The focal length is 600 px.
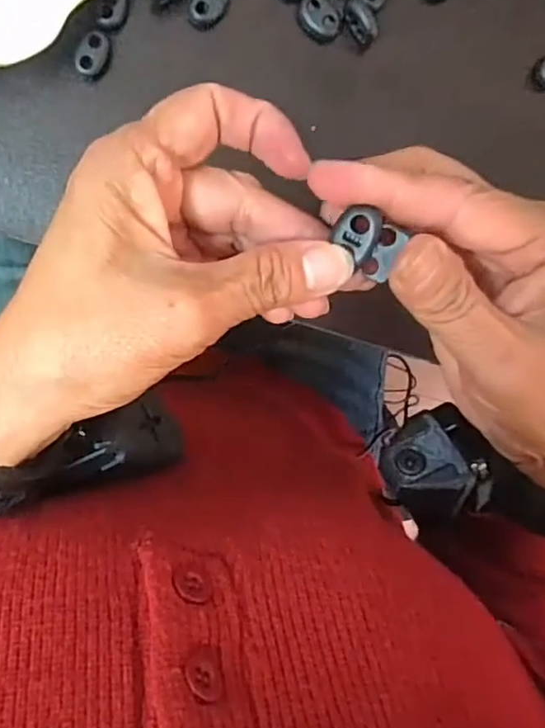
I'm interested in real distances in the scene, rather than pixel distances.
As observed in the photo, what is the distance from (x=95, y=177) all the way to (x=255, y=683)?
14.8 cm

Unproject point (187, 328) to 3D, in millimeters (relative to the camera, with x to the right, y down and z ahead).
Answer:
(-24, -11, 166)

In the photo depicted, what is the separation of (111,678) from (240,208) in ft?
0.464

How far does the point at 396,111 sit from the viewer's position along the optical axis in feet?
0.954

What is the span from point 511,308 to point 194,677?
147mm

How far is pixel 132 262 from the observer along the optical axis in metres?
0.168

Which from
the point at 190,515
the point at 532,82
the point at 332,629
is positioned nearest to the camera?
the point at 332,629

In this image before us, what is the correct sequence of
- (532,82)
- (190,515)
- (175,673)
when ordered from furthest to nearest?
(532,82) > (190,515) > (175,673)

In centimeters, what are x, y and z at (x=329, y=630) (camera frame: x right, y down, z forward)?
(1.6, 7.7, 18.4)

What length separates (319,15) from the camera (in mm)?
269

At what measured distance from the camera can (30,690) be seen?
155 millimetres

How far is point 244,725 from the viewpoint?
159 millimetres

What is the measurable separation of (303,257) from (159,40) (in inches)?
6.24

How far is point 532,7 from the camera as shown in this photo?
289mm

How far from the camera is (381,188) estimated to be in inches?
7.08

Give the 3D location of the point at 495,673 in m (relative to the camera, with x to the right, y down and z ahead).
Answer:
(0.070, 0.098, 0.207)

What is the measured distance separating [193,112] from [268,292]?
6.1 cm

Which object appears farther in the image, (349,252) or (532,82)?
(532,82)

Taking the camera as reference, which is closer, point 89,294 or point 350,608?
point 89,294

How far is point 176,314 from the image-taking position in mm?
164

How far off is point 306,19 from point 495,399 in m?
0.192

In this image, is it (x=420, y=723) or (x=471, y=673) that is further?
(x=471, y=673)

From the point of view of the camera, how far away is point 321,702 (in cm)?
17.0
